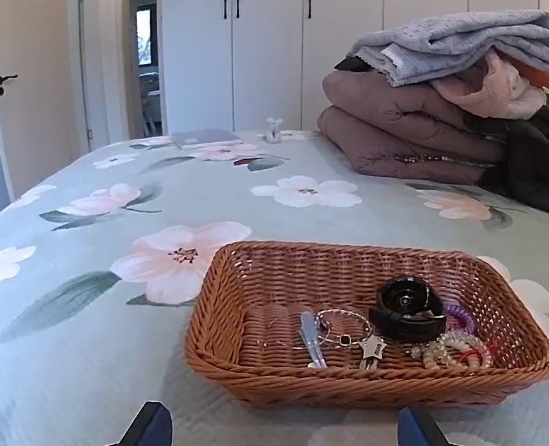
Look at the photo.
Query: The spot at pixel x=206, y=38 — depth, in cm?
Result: 178.4 centimeters
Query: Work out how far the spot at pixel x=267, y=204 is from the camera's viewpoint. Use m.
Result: 0.644 meters
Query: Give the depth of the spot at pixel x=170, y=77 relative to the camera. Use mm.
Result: 1862 millimeters
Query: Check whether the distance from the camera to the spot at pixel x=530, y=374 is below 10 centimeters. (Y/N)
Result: N
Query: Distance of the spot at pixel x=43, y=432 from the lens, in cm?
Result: 22.6 centimeters
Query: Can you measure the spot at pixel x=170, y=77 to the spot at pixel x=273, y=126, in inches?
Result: 39.3 inches
